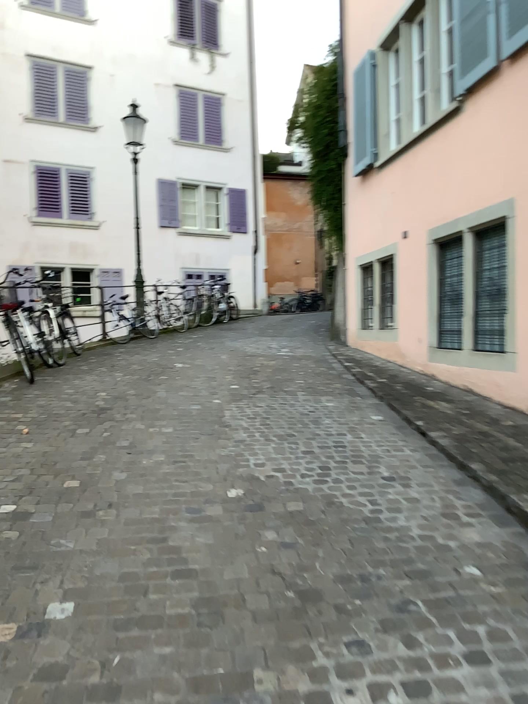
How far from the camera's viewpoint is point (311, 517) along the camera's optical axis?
2871 millimetres

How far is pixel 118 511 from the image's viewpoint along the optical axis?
288cm

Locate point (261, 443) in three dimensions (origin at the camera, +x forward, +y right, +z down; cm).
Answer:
(400, -1, 67)

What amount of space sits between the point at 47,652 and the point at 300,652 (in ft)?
2.65

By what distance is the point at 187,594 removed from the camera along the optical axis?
2.20 metres

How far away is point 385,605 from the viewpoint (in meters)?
2.15

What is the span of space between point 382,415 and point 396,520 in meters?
1.96

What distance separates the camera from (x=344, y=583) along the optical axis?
2.30 metres

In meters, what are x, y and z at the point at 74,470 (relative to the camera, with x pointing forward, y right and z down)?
(3.42, -1.10, 0.74)

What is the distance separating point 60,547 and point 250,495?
1.00 meters

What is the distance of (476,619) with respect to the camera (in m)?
2.07

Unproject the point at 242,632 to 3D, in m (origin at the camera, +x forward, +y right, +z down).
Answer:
(1.99, -0.07, 0.98)

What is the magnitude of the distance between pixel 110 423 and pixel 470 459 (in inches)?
99.5

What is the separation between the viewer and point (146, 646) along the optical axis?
1.91 metres

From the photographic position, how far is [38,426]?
4.28 metres

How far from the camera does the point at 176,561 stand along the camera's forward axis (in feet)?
7.99

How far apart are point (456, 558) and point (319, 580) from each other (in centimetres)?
63
